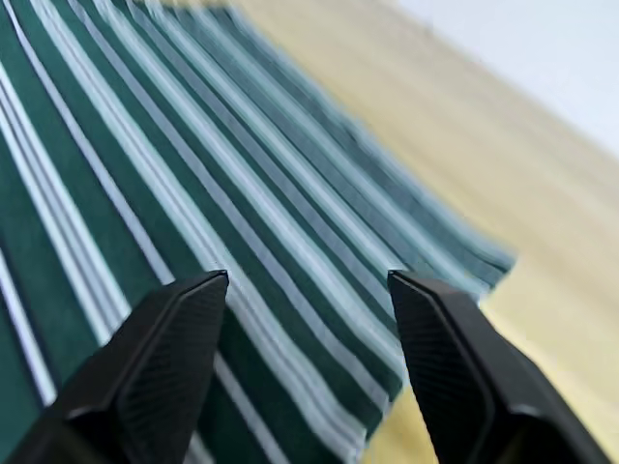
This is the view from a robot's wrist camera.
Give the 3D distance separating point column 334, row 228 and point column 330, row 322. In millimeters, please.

54 mm.

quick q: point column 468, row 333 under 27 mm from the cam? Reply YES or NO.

NO.

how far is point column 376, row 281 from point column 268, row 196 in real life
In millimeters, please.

71 mm.

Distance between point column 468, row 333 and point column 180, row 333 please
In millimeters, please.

60 mm.

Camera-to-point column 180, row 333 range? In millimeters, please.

65 mm.

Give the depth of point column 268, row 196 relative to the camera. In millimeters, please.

156 mm.

